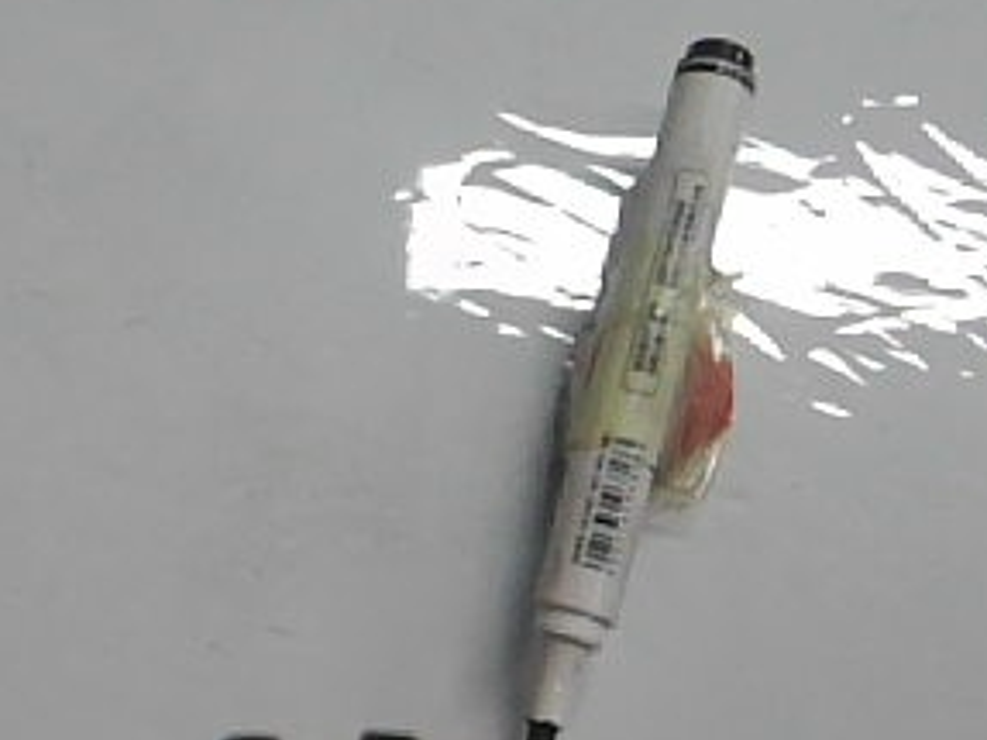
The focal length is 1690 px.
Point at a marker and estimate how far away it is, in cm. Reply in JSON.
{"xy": [648, 383], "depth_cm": 29.5}
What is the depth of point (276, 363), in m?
0.319
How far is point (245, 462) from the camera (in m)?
0.311
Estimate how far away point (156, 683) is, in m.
0.295
